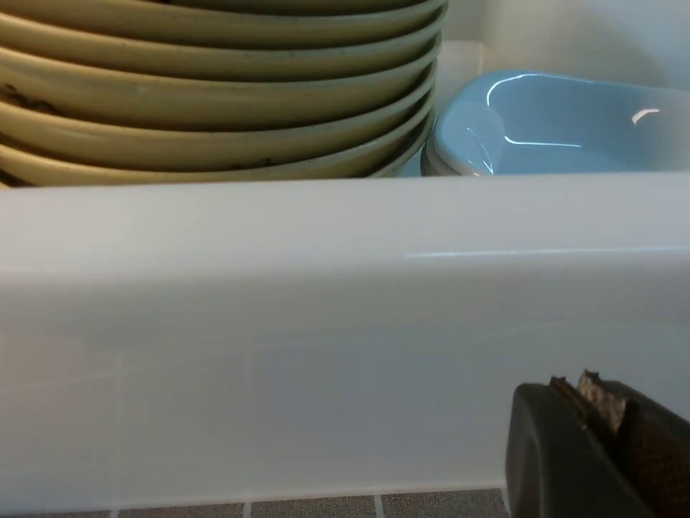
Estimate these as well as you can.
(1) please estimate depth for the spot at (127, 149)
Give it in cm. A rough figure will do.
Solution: That's 21 cm.
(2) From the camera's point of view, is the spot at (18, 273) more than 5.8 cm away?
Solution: Yes
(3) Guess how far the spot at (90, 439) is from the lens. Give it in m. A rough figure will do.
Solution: Somewhere near 0.19 m.
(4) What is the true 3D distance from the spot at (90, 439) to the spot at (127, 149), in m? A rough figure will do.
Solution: 0.09 m
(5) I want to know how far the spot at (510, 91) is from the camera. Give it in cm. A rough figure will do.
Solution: 31 cm, roughly.
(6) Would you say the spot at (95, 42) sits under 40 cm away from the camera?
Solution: Yes
